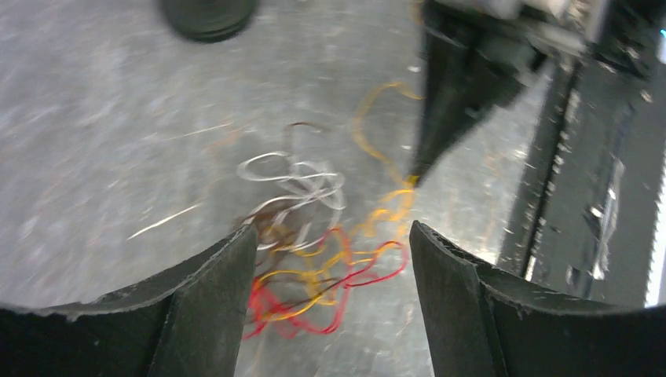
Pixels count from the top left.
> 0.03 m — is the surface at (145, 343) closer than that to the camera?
Nope
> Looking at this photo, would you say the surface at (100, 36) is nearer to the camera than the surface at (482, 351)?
Nope
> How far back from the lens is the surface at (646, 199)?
0.356 m
